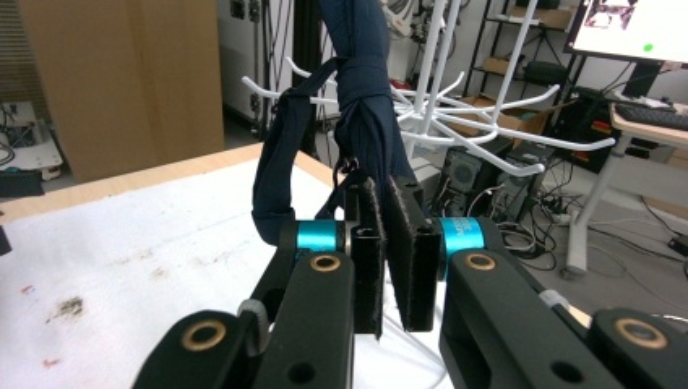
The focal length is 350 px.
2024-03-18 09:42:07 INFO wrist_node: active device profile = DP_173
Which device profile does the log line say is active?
The active device profile is DP_173.
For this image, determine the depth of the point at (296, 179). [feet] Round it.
Estimated at 2 ft.
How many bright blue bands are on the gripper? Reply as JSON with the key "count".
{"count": 2}
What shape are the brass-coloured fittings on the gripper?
Round, like rings
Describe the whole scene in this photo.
A black robot gripper is closed around dark navy fabric with a strap loop, above a table with a white, stained surface. Behind it is a white rack with curved arms, along with a large brown panel on the left. On the right are a desk with a screen and keyboard, and a floor with many tangled cables.
